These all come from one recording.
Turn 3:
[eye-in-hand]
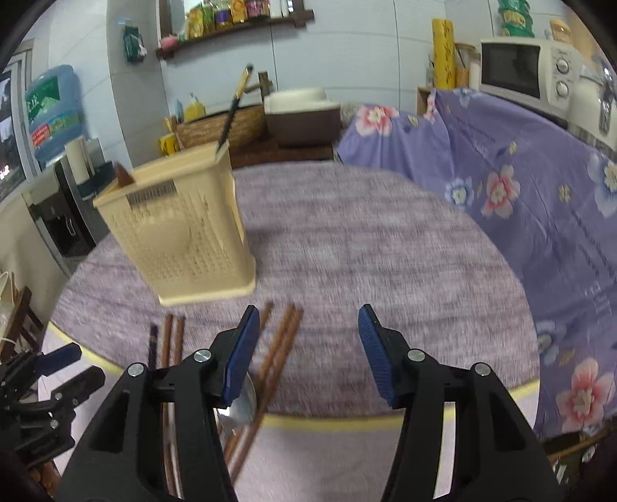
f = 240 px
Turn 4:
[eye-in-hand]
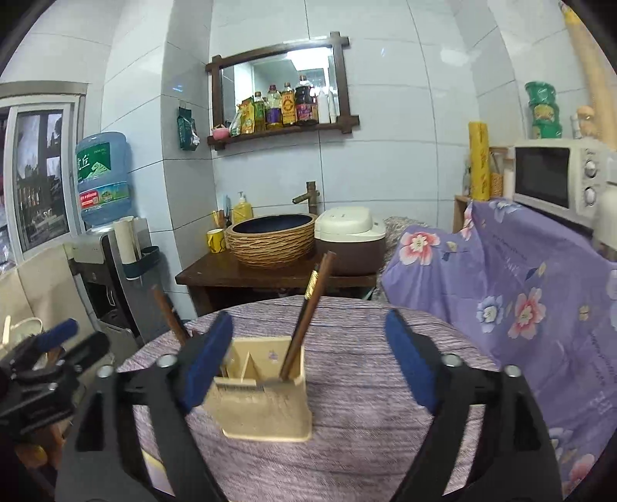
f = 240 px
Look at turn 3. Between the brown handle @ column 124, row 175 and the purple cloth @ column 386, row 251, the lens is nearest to the brown handle.
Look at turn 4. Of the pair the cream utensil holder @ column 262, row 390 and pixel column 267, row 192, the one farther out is pixel column 267, row 192.
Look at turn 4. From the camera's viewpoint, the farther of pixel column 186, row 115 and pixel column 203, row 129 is pixel column 203, row 129.
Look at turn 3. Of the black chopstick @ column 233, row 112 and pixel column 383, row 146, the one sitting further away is pixel column 383, row 146.
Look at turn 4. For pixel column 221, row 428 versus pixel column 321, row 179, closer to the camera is pixel column 221, row 428.
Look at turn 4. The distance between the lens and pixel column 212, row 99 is 103.7 cm.
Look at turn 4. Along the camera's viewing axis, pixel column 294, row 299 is 65.3 cm out.
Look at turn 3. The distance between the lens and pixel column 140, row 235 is 18.9 cm.
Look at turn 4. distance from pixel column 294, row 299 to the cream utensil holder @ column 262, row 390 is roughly 44.5 cm
